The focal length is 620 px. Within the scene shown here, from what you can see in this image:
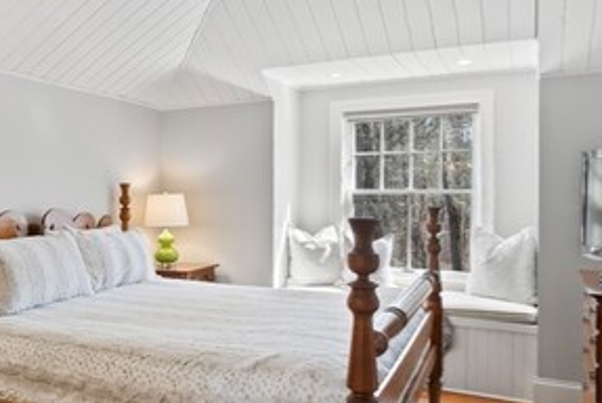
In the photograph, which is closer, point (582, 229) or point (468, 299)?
point (582, 229)

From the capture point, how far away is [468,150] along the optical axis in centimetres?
547

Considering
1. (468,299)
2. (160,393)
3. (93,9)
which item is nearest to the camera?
(160,393)

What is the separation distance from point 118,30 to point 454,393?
11.4 ft

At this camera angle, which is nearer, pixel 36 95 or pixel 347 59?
pixel 36 95

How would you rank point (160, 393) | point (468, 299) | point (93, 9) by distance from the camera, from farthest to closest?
1. point (468, 299)
2. point (93, 9)
3. point (160, 393)

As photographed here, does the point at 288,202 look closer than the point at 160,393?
No

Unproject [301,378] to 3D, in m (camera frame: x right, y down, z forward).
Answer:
(-0.02, 0.61, 2.19)

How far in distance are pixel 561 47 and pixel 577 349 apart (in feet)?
6.36

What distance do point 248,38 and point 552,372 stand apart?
3.03 m

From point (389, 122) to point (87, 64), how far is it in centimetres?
270

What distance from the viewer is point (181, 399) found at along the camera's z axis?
226cm

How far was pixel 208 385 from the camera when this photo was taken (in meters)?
2.24

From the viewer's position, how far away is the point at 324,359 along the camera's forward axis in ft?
7.63

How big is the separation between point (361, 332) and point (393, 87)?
3849 mm

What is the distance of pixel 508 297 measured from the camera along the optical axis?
4987 mm

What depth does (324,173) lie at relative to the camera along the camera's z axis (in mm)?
5823

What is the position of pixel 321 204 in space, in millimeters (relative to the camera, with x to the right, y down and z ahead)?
(146, 28, 5837)

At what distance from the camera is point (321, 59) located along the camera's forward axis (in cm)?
474

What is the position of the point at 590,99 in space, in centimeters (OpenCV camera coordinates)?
(179, -66, 456)

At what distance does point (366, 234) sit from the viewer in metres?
2.01

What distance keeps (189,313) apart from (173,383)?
84 centimetres

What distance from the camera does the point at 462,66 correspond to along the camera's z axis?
5052mm
